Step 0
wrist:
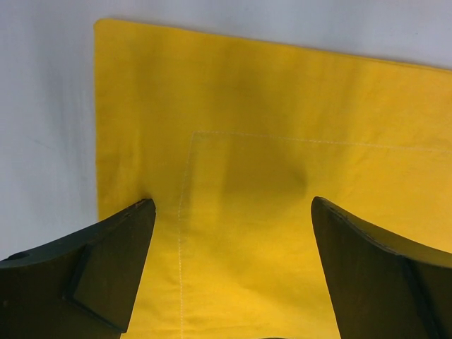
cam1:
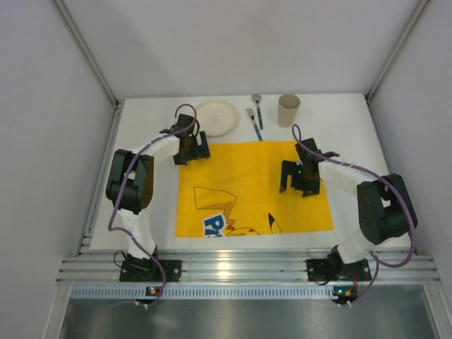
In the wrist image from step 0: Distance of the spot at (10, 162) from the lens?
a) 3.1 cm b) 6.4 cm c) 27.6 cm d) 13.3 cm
d)
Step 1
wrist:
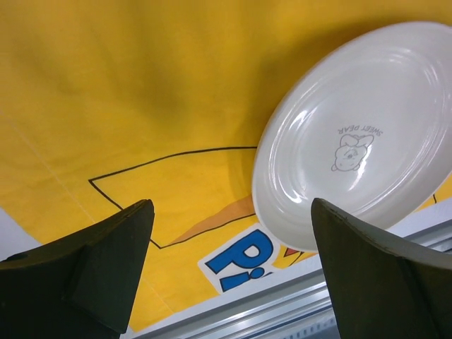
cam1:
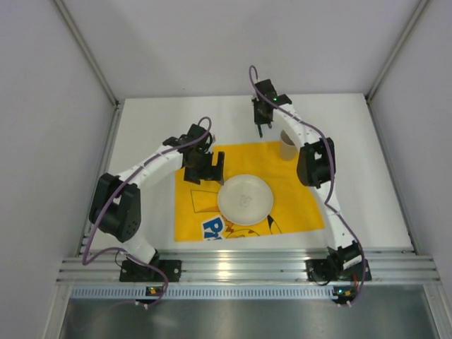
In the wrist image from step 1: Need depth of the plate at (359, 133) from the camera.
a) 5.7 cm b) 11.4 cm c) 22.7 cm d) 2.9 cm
c)
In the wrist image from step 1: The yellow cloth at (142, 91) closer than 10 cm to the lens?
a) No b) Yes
a)
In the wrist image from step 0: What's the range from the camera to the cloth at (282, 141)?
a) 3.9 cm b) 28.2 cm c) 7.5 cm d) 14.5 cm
d)
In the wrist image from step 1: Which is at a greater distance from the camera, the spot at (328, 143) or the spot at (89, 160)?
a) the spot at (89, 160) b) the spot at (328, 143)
b)
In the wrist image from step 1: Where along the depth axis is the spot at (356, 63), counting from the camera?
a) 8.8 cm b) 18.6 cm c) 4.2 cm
b)
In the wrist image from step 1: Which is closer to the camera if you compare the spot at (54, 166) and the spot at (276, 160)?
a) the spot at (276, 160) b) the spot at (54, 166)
b)
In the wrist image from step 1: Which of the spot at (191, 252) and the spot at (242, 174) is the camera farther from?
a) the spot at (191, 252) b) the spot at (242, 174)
a)
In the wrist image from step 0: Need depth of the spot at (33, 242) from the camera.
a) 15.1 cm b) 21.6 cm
a)
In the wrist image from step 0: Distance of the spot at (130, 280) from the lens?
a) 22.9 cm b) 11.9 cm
b)
